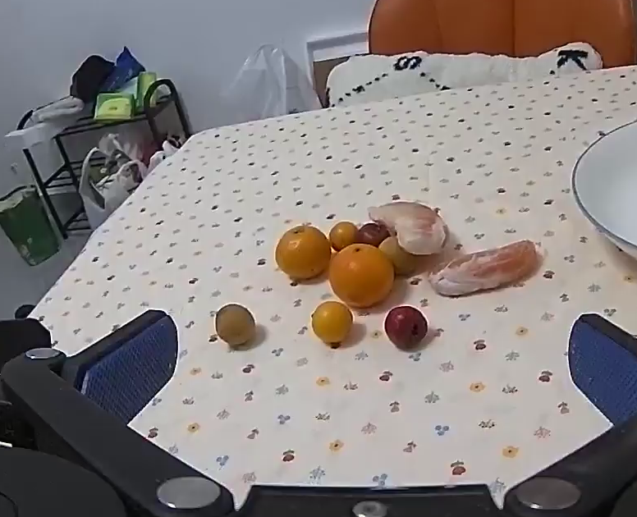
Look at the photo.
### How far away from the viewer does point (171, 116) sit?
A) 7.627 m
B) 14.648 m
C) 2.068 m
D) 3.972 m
C

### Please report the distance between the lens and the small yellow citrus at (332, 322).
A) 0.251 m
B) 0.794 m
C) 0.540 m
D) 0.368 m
D

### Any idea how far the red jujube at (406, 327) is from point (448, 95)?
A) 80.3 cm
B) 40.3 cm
B

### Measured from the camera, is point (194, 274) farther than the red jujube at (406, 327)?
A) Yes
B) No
A

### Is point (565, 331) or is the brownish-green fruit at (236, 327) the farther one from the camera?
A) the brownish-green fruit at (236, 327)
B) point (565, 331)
A

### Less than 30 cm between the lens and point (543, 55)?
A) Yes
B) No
B

